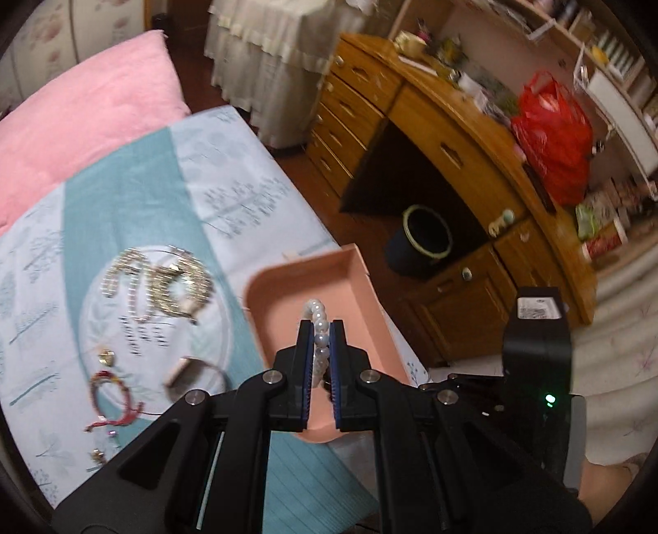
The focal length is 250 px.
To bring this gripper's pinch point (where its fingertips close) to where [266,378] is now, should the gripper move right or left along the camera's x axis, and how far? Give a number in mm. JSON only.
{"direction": "left", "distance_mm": 19}

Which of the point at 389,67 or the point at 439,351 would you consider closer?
the point at 389,67

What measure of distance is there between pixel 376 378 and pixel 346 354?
0.018 m

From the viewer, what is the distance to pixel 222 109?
1.311 feet

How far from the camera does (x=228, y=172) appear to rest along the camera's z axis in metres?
0.338

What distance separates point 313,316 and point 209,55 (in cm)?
246.9

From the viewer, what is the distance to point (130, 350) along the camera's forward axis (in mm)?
209

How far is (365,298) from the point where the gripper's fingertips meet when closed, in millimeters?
155

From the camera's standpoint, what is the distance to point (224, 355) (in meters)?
0.239

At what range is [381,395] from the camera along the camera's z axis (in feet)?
0.224

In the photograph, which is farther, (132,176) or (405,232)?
(405,232)

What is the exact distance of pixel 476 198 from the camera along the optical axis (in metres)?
0.575

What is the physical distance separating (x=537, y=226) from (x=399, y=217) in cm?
86.9

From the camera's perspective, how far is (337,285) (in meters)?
0.302

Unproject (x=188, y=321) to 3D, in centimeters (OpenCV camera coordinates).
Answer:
(-14.7, 6.9, 24.3)

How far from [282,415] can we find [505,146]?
788 millimetres

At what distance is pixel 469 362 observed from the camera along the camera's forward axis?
815 mm

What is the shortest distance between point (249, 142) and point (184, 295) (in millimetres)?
263

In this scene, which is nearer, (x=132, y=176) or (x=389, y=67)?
(x=132, y=176)

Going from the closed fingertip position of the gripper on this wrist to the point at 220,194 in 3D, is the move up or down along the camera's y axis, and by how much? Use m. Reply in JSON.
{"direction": "up", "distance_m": 0.121}

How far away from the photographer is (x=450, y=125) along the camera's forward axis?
53.9 cm

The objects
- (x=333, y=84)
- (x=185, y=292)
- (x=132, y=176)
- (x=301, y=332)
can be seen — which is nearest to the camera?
(x=301, y=332)

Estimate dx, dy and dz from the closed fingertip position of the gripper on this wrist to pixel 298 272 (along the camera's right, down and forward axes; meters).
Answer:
(-0.026, -0.020, 0.145)

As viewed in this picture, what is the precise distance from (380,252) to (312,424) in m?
0.999

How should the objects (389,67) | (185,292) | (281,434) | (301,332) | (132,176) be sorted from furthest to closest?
(389,67)
(132,176)
(185,292)
(281,434)
(301,332)

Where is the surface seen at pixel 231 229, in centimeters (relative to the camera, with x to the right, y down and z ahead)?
(-11.4, -3.6, 30.2)

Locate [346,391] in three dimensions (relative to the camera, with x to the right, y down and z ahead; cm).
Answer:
(0.8, 4.3, 7.3)
